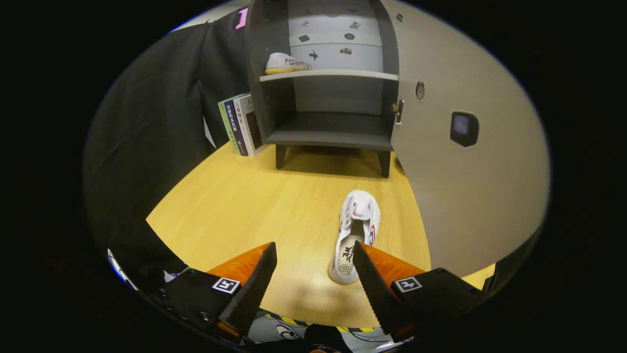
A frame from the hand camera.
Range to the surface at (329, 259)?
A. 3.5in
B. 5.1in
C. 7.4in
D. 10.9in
D
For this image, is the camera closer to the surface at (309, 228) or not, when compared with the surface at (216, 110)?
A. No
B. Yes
B
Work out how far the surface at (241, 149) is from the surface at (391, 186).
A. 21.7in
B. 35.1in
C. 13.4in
A
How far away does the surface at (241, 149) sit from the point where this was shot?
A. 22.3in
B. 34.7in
A
